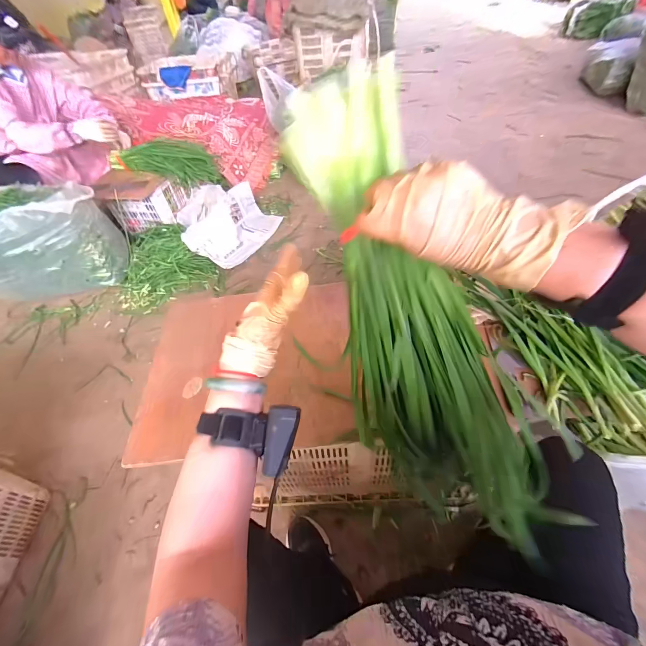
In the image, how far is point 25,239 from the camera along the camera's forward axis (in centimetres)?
113.4

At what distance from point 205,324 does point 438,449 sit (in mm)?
554

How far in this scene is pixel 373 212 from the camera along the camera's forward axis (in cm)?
25.9

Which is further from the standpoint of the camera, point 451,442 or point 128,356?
point 128,356

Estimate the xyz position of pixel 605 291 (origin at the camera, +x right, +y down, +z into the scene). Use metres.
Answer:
(0.193, -0.022, 0.210)

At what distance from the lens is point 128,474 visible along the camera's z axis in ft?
3.005

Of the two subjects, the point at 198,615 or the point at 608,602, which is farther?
the point at 608,602

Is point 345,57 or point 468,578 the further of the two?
point 345,57

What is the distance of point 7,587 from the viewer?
75.0cm

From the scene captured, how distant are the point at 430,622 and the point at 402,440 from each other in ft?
0.641

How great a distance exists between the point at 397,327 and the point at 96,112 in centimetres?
192.2

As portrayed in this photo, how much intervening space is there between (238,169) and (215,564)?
206.0cm

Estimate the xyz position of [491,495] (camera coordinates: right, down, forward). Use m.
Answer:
(0.232, 0.237, 0.424)

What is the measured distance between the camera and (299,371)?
0.640 metres

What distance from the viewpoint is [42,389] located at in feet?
3.830

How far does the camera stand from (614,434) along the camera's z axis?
1.849 ft

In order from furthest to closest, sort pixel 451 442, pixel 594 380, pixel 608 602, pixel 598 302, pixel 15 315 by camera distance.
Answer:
pixel 15 315 > pixel 594 380 > pixel 608 602 > pixel 451 442 > pixel 598 302

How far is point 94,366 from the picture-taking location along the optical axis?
1.199 m

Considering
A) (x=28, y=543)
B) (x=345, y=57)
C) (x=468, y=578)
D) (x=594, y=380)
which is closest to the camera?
(x=594, y=380)

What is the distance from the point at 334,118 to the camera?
0.980 feet

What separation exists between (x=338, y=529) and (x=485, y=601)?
1.987 feet

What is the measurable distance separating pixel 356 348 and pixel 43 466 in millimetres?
1148

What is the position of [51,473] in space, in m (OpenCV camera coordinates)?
(-0.831, 0.461, 0.940)
